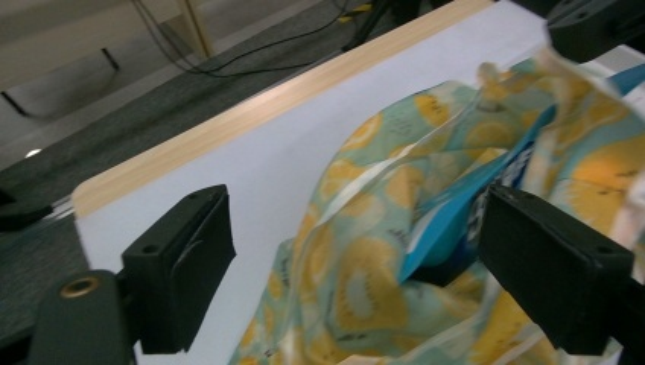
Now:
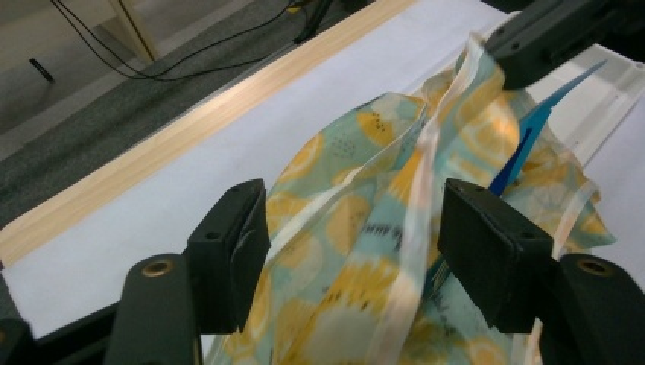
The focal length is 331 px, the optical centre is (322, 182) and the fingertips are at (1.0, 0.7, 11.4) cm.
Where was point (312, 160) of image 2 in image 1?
[371, 134]
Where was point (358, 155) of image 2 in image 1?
[413, 133]
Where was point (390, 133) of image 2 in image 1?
[445, 114]
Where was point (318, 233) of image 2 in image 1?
[378, 193]
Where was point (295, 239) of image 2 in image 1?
[356, 198]
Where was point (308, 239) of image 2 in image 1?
[367, 197]
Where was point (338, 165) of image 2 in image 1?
[394, 140]
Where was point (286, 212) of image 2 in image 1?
[346, 176]
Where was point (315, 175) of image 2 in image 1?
[373, 148]
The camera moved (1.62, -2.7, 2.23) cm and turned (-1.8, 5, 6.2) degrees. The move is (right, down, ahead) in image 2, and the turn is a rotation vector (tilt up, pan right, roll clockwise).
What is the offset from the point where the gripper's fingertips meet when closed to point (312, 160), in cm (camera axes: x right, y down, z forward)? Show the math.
Same point in image 1: (371, 134)
Lens distortion: small
With the camera's turn undone = (371, 134) rotated by (1.8, -5, -6.2) degrees = (336, 120)
Shift in y = 120 − 160 = -40 px
Pixels from centre = 120 − 182 = -62 px
Depth = (focal length × move down − pixels from centre × move ahead) ÷ shift = (331 × (-2.7) − (-62) × 2.23) ÷ (-40) = (-893.7 − (-138.26)) ÷ (-40) = -755.44 ÷ (-40) = 18.9 cm
Right of the camera = (x − centre x) × depth ÷ focal length = (312 − 322) × 18.9 ÷ 331 = -0.6 cm
Down from the camera = (y − centre y) × depth ÷ focal length = (160 − 182) × 18.9 ÷ 331 = -1.3 cm
From the fingertips = (right, down, depth) − fingertips = (-0.6, -1.3, 18.9) − (1.0, 0.7, 11.4) = (-1.6, -2.0, 7.5) cm
Is that point where the fingertips would close? no
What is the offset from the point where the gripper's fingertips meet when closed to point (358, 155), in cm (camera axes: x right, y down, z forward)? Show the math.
Same point in image 1: (413, 133)
Lens distortion: small
With the camera's turn undone = (413, 133) rotated by (1.8, -5, -6.2) degrees = (377, 115)
Shift in y = 115 − 155 = -40 px
Pixels from centre = 115 − 182 = -67 px
Depth = (focal length × move down − pixels from centre × move ahead) ÷ shift = (331 × (-2.7) − (-67) × 2.23) ÷ (-40) = (-893.7 − (-149.41)) ÷ (-40) = -744.29 ÷ (-40) = 18.6 cm
Right of the camera = (x − centre x) × depth ÷ focal length = (358 − 322) × 18.6 ÷ 331 = 2.0 cm
Down from the camera = (y − centre y) × depth ÷ focal length = (155 − 182) × 18.6 ÷ 331 = -1.5 cm
From the fingertips = (right, down, depth) − fingertips = (2.0, -1.5, 18.6) − (1.0, 0.7, 11.4) = (1.0, -2.2, 7.2) cm
Is that point where the fingertips would close? no
